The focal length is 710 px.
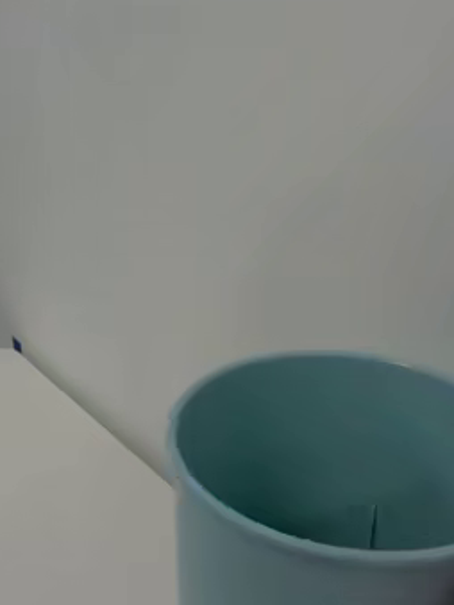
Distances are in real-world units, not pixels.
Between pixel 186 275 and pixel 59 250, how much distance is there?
22.7cm

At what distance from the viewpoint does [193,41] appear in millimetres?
483

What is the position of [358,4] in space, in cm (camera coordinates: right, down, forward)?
(7.0, -15.9, 37.1)

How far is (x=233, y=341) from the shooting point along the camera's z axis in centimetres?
52.5

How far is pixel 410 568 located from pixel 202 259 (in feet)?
1.046

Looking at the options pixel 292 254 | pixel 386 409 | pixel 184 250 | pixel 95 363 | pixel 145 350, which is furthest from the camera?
pixel 95 363

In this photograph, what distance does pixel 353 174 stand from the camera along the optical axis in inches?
15.78

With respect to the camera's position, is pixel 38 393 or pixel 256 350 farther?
pixel 38 393

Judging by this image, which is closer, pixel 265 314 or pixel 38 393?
pixel 265 314

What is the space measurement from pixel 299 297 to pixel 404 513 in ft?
0.479

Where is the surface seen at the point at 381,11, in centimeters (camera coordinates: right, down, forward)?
(8.0, -15.1, 36.1)

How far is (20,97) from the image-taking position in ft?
2.364

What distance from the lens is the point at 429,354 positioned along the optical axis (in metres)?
0.388

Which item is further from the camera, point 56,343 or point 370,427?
point 56,343

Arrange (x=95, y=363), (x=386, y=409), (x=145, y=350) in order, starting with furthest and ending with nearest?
(x=95, y=363) > (x=145, y=350) > (x=386, y=409)

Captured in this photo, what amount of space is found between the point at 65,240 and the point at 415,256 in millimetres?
423

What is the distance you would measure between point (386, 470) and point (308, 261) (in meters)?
0.134

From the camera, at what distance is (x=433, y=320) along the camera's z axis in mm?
381

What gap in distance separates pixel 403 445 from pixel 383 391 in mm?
30

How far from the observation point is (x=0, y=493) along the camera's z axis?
62.2 centimetres

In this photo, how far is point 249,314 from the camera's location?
504mm

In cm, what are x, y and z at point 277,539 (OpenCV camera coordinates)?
(1.8, 8.6, 25.7)

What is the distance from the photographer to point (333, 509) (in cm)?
41.1
